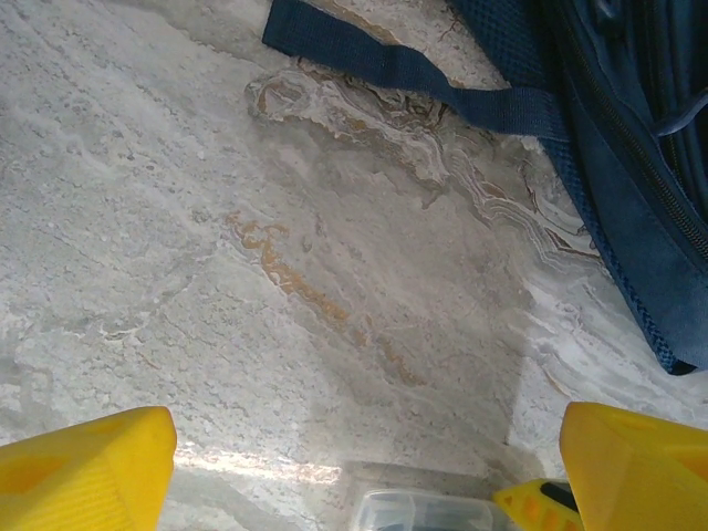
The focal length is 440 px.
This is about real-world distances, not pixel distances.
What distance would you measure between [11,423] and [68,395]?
2.1 centimetres

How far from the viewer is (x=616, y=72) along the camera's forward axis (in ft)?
0.665

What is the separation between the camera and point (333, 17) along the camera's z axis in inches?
7.80

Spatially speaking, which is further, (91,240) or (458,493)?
(458,493)

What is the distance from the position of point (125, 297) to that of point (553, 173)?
226 millimetres

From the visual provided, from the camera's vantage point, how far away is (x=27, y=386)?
0.166 meters

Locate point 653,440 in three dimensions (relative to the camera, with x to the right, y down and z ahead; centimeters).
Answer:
(4.8, 2.9, 7.1)

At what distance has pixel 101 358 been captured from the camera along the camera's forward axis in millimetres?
174

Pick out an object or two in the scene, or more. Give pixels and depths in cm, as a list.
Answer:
- table (221, 221): 18.8 cm

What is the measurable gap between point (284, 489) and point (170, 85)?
0.606 ft

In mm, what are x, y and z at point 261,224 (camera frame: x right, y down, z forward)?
(-44, -19, 194)

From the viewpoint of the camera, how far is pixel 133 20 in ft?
0.577

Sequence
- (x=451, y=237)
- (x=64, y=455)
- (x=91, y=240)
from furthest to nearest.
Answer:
1. (x=451, y=237)
2. (x=91, y=240)
3. (x=64, y=455)

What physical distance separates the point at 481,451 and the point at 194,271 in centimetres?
17.4

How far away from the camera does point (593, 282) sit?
0.255 m

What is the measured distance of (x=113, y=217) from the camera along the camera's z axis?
0.574 ft

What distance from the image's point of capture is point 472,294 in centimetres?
22.9

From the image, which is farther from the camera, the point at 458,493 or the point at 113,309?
the point at 458,493
